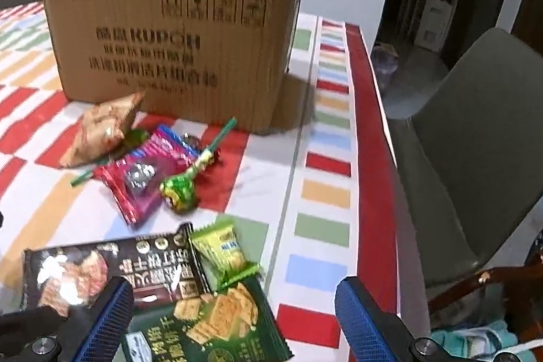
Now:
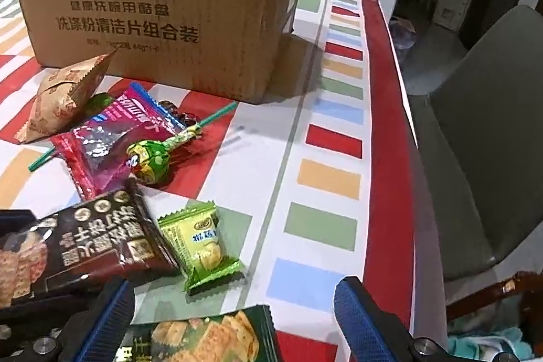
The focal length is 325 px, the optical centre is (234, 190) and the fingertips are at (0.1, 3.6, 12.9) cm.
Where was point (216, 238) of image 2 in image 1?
[239, 247]
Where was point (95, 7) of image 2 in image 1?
[127, 52]
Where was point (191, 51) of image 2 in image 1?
[211, 93]
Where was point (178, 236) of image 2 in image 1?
[208, 247]
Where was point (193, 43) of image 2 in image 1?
[213, 87]
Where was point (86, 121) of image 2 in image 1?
[129, 151]
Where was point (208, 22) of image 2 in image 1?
[227, 71]
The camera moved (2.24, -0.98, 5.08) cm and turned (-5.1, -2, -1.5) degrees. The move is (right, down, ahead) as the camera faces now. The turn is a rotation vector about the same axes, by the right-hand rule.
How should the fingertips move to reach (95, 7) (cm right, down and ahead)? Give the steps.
In image 1: (127, 52)
Lens distortion: too large to triangulate
Estimated depth ≈ 20.1 cm
Right of the camera ≈ -10.6 cm
Down from the camera ≈ -13.9 cm
From the fingertips = (right, down, depth) − fingertips = (-10.6, -13.9, 20.1) − (0.1, 3.6, 12.9) = (-10.7, -17.5, 7.2) cm
Would the fingertips close on that exact spot? no
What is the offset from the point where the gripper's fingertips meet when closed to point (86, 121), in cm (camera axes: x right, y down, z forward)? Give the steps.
In image 1: (129, 151)
Lens distortion: too large to triangulate
Estimated depth ≈ 18.6 cm
Right of the camera ≈ -9.3 cm
Down from the camera ≈ -4.4 cm
From the fingertips = (right, down, depth) − fingertips = (-9.3, -4.4, 18.6) − (0.1, 3.6, 12.9) = (-9.4, -8.0, 5.7) cm
Would the fingertips close on that exact spot? no
